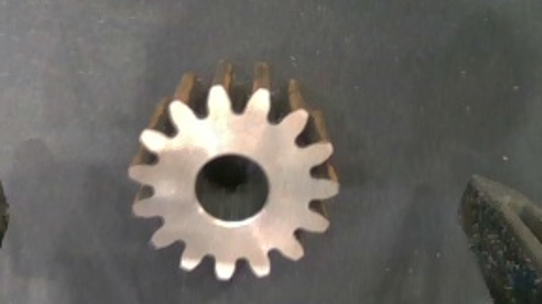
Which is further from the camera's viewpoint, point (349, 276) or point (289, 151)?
point (349, 276)

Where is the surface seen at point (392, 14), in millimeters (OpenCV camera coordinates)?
(24, -28, 135)

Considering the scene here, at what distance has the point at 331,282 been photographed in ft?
0.515

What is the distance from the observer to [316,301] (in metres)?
0.159

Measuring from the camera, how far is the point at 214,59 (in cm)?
13.7

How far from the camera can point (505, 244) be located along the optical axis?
0.366 feet

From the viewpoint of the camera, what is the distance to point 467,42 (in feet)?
0.452

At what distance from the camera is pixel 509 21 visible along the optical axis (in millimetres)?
137

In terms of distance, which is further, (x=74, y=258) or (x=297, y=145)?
(x=74, y=258)

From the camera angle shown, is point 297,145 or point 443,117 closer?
point 297,145

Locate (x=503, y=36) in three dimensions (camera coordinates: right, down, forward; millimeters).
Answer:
(47, -23, 138)

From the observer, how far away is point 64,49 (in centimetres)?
13.5

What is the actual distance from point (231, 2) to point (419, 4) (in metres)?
0.038

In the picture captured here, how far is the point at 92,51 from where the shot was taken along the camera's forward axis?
136 mm

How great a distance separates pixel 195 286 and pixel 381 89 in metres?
0.067

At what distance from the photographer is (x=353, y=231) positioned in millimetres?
152

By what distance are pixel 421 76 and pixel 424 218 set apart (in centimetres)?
3.4

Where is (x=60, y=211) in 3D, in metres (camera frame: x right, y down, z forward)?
(-0.053, 0.015, 0.148)

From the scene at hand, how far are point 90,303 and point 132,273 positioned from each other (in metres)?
0.016

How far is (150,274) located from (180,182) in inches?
1.80
